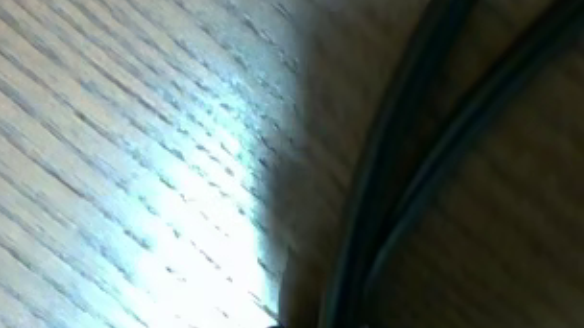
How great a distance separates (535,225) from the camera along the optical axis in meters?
0.083

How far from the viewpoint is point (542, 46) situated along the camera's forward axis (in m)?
0.075

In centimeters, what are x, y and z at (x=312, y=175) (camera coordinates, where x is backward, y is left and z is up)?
(-8.8, -0.3, -0.2)

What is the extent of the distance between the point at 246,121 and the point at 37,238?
41 millimetres

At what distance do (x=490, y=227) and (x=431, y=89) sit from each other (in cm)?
2.1

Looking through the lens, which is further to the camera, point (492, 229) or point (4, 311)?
point (4, 311)

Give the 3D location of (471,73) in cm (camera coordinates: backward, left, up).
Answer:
(-7.9, -2.3, 1.2)

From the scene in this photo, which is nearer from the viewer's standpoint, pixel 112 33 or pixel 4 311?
pixel 112 33

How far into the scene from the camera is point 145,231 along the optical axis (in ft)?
0.320

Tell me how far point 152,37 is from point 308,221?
34 mm

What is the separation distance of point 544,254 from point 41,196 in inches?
2.97

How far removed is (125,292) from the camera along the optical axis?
4.01 inches

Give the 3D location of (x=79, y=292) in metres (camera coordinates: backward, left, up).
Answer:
(-0.104, 0.034, -0.021)

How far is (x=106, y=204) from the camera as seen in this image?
97mm

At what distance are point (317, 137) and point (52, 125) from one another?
4.0 cm

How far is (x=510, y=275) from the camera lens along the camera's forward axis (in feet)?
0.282

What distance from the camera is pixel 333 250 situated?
9.1 centimetres

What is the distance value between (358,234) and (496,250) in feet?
0.063

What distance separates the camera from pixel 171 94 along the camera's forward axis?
89 mm

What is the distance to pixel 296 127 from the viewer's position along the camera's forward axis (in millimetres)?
87

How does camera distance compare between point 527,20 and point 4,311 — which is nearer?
point 527,20
